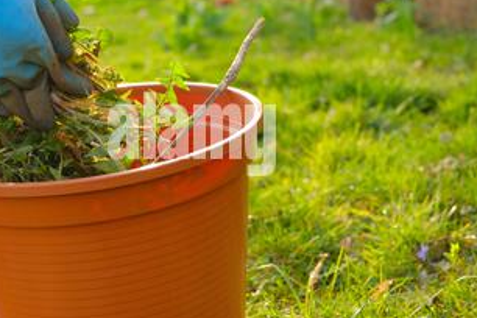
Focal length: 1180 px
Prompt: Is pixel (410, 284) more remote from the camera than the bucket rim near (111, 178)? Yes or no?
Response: Yes

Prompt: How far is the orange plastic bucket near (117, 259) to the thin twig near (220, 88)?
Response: 0.196m

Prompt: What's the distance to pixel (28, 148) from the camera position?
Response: It's about 1.093m away.

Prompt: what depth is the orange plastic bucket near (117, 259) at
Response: 1.063m or so.

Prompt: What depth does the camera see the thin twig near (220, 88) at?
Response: About 1.129m.

